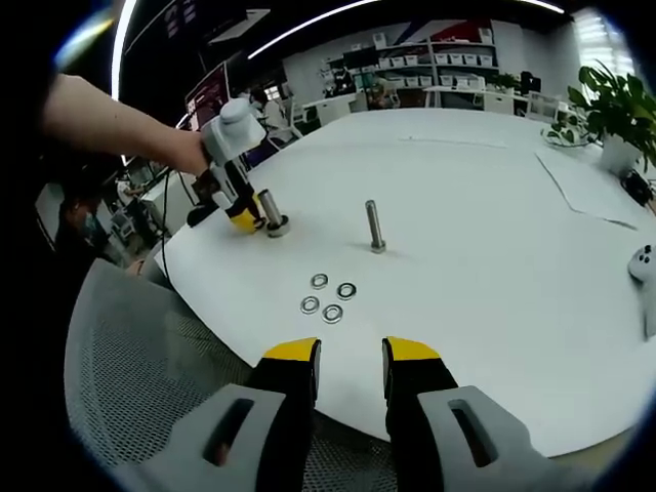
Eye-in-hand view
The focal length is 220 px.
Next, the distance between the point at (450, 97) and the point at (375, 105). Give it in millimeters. It comes to 1688 mm.
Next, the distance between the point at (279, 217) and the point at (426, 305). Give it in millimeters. It comes to 228 mm.
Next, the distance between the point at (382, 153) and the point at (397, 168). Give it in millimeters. It comes to 104 mm.
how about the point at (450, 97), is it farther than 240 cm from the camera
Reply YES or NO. YES.
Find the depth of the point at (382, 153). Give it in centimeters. 46.4 cm from the camera.
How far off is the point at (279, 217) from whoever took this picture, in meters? Somewhere near 0.302 m.
